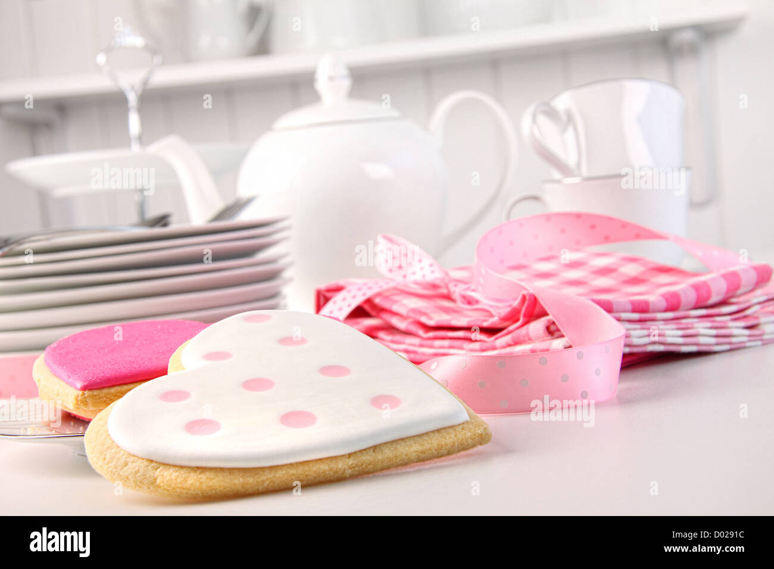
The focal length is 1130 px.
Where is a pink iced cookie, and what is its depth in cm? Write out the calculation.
Location: (118, 352)
Endpoints: (49, 368), (208, 324)
Size in the image = sqrt((208 - 49)^2 + (368 - 324)^2) = 165 px
Actual size: about 5.4 cm
Distance = focal length * actual size / size in the image = 1130 * 5.4 / 165 = 37.0 cm
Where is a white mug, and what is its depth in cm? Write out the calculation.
Location: (626, 205)
Endpoints: (511, 199), (687, 214)
Size in the image = sqrt((687 - 511)^2 + (214 - 199)^2) = 177 px
Actual size: about 9.7 cm
Distance = focal length * actual size / size in the image = 1130 * 9.7 / 177 = 61.9 cm
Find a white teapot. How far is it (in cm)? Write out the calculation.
Location: (356, 180)
Endpoints: (240, 216), (511, 128)
Size in the image = sqrt((511 - 240)^2 + (216 - 128)^2) = 285 px
Actual size: about 15.3 cm
Distance = focal length * actual size / size in the image = 1130 * 15.3 / 285 = 60.7 cm
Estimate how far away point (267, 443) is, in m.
0.305
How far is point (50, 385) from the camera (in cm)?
36.1
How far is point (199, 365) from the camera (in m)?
0.337
